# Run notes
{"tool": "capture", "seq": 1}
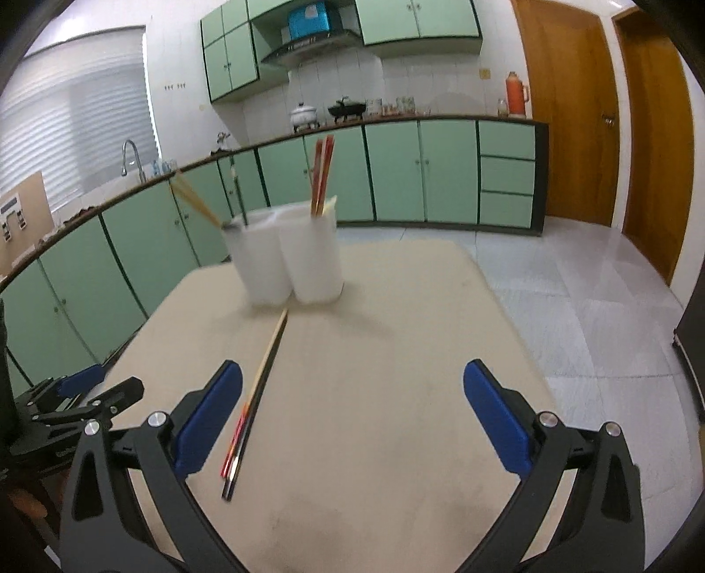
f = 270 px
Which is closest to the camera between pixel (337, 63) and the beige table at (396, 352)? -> the beige table at (396, 352)
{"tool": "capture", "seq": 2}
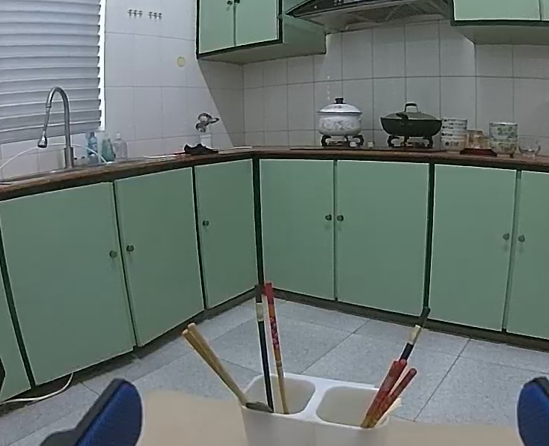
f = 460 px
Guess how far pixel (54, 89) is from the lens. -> approximately 69.1 in
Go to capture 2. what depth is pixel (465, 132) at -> approximately 71.0 in
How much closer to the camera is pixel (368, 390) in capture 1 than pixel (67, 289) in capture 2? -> 52.2 in
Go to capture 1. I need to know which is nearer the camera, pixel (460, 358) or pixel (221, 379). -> pixel (221, 379)
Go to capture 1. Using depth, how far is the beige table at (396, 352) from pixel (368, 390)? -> approximately 2.1 in
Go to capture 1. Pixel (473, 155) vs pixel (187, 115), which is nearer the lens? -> pixel (473, 155)
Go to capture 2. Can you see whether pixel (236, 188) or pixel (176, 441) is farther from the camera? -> pixel (236, 188)
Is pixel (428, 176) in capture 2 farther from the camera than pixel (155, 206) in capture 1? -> yes
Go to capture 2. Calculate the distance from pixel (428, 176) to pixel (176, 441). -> approximately 61.1 in
